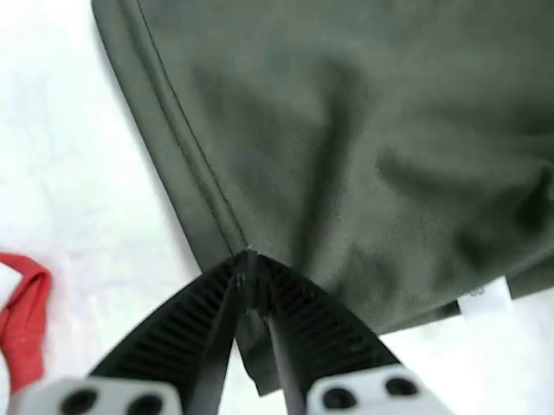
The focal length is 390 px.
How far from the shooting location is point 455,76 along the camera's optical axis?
14.6 centimetres

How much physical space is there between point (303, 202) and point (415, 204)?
4.0 cm

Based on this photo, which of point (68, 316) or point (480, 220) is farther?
point (68, 316)

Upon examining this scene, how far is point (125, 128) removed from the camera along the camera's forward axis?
0.524 ft

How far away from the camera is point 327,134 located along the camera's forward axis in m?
0.147

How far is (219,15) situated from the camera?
15.4 centimetres

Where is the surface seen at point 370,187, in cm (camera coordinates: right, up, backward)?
(3.4, 0.7, -14.2)

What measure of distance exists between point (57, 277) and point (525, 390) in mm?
191

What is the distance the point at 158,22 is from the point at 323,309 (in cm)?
12.9

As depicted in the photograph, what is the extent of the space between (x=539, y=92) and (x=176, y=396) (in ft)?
0.505

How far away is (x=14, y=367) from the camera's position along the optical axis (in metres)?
0.153

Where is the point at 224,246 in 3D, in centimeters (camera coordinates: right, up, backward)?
(-2.0, -1.5, -14.9)

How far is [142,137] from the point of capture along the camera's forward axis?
15.7 centimetres

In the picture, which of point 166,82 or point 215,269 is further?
point 166,82

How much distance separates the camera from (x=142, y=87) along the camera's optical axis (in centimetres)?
15.7

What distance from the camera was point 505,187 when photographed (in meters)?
0.136

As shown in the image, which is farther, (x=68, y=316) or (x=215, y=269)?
(x=68, y=316)

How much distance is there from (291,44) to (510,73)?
0.268 ft

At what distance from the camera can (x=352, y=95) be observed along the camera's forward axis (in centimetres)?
14.6

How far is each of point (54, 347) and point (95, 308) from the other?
0.026m

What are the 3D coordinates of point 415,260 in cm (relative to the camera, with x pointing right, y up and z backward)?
(4.9, -1.9, -13.8)
